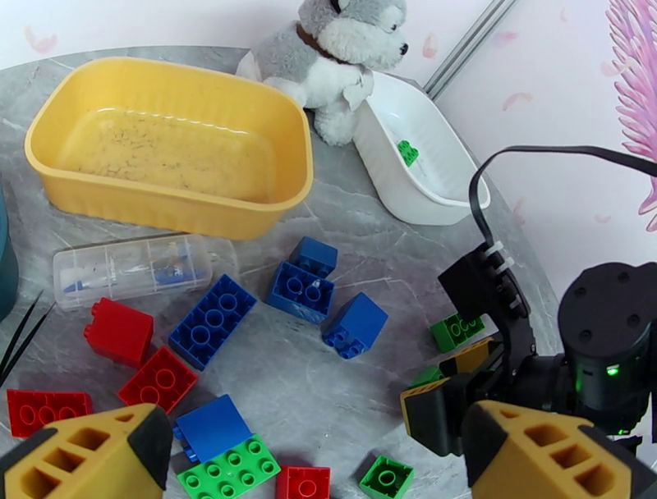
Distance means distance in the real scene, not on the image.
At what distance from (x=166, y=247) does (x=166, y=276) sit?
0.023 metres

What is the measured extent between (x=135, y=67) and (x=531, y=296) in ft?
1.990

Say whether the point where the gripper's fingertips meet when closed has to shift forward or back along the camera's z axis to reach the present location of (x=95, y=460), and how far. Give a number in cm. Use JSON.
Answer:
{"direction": "back", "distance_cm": 3.7}

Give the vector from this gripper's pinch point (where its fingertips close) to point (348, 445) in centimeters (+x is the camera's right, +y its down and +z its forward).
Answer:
(2.1, 9.9, 15.1)

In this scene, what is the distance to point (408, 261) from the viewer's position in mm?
370

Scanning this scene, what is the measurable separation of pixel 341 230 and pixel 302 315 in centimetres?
11.3

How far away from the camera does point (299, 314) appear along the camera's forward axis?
26.9 cm

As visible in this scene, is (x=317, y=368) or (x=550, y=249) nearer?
(x=317, y=368)

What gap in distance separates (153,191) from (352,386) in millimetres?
211

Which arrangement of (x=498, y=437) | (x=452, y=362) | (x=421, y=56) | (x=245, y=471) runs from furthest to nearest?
(x=421, y=56) > (x=452, y=362) > (x=245, y=471) > (x=498, y=437)

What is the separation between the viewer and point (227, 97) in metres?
0.312

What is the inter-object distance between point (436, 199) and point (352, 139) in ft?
0.488

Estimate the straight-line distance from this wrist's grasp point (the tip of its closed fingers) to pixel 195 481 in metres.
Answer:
0.142

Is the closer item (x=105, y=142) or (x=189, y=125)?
(x=105, y=142)

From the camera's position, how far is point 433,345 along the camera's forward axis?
1.076 feet

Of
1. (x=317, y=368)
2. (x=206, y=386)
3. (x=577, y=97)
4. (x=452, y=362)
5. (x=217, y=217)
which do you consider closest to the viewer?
(x=206, y=386)

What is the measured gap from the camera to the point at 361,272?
1.093ft

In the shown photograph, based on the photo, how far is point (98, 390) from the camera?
0.598ft

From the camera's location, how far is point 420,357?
0.314m

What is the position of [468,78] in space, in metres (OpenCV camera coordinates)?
(0.330, -0.396, 0.630)

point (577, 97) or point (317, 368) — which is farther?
point (577, 97)

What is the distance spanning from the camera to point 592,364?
0.368ft

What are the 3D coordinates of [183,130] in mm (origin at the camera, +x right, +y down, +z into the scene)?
(-139, -131, 317)

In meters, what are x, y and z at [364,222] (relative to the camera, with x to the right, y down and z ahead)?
(0.048, -0.037, 0.368)

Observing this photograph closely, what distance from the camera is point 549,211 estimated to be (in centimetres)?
55.2

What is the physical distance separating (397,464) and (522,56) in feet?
2.383

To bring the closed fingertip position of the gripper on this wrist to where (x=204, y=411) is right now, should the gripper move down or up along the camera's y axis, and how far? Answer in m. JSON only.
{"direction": "down", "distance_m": 0.044}
